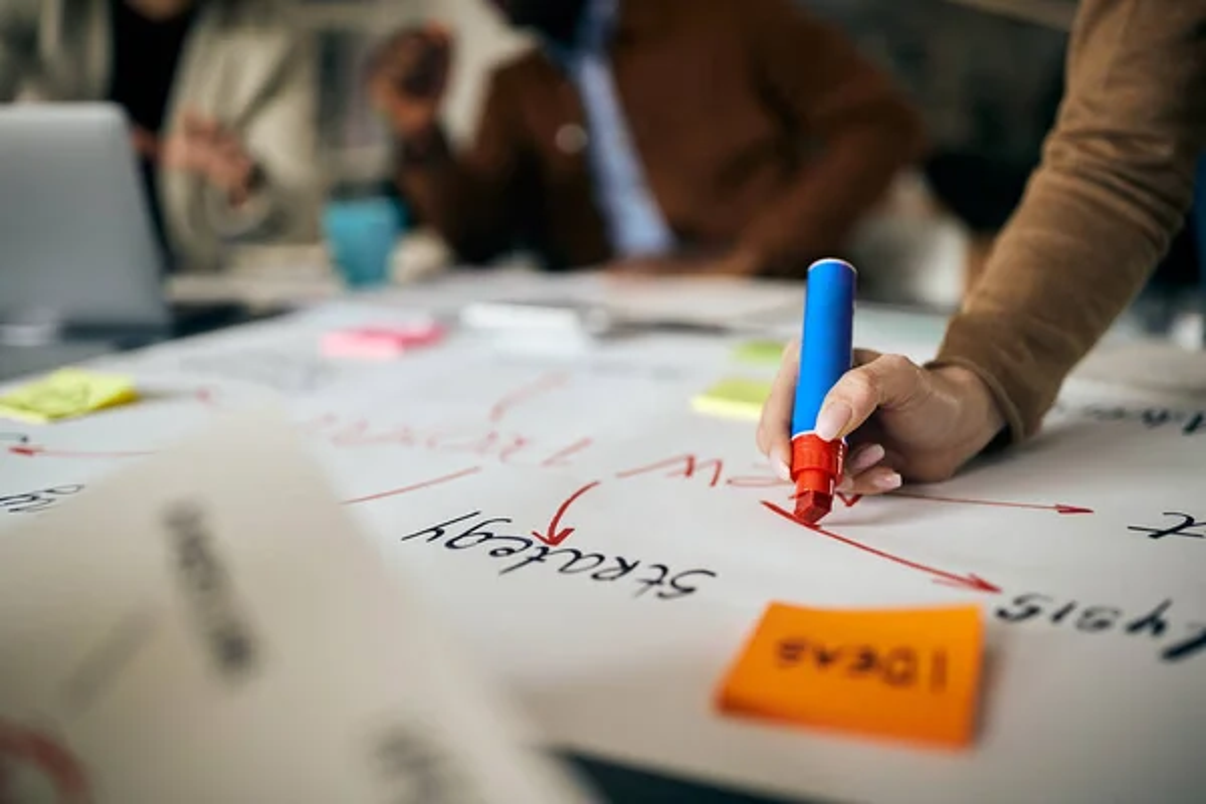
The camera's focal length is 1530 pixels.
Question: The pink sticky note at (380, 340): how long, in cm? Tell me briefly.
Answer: Around 7.6 cm, longest side.

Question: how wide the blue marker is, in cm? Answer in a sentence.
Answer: I'd put it at 1.6 cm.

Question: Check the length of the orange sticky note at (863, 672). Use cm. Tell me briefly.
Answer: Approximately 8.4 cm.

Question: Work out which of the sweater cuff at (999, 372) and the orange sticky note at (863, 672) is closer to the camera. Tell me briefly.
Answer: The orange sticky note, I think.

